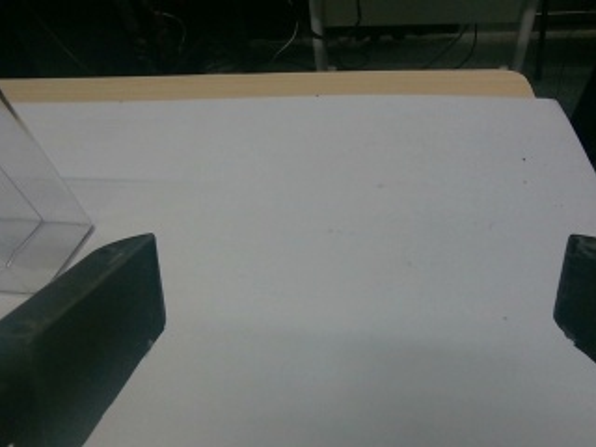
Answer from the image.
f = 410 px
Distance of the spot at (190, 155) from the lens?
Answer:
Close to 32.8 centimeters.
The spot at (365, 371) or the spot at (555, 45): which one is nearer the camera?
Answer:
The spot at (365, 371) is nearer.
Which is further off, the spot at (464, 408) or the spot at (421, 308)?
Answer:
It would be the spot at (421, 308).
